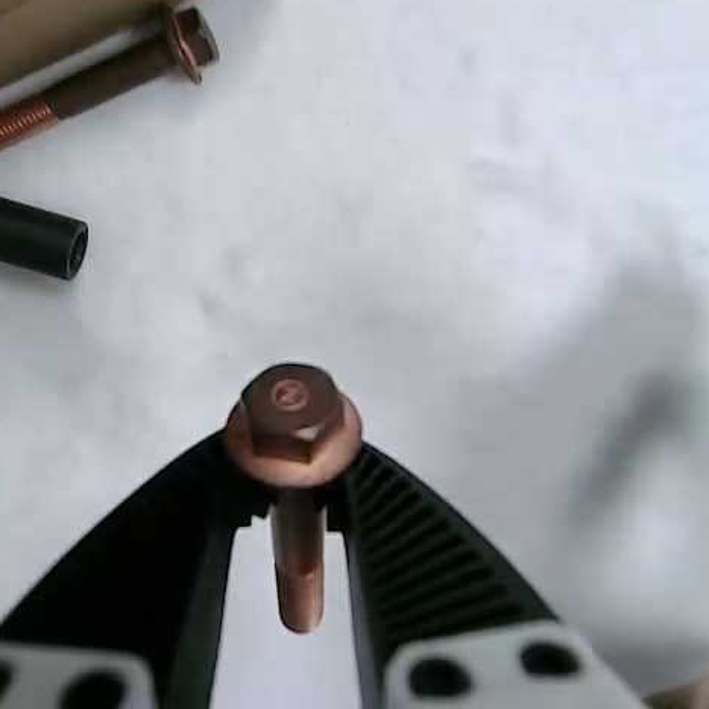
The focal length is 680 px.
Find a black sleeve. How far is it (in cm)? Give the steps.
Position in the image: (15, 233)
Edges: (6, 264), (23, 204)
Apparent size = √((23 - 6)² + (264 - 204)²) = 62 px
True size ≈ 1.8 cm
Distance from the camera = focal length · true size / apparent size = 680 · 1.8 / 62 = 19.7 cm
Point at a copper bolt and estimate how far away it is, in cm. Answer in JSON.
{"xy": [292, 424], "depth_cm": 11.2}
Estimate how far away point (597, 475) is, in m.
0.234
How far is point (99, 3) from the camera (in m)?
0.162
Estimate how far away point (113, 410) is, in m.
0.223
